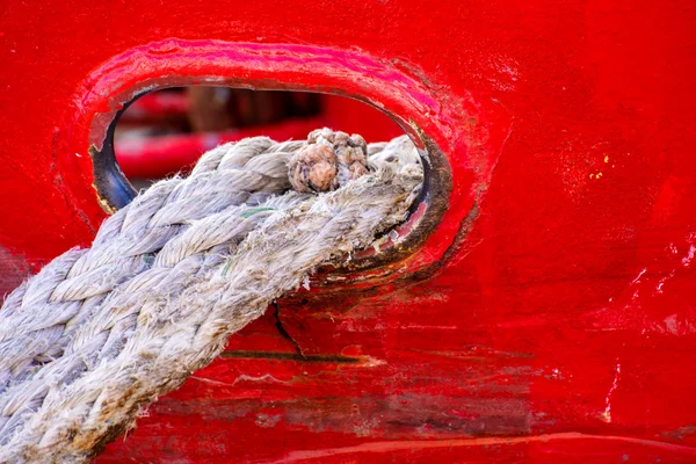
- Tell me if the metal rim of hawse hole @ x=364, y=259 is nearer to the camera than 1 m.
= No
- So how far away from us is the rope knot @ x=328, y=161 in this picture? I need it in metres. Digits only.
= 1.207
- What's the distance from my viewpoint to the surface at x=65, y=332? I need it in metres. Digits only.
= 1.150
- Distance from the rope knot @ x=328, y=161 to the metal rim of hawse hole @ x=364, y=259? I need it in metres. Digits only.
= 0.112
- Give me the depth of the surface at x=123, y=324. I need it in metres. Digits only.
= 1.130
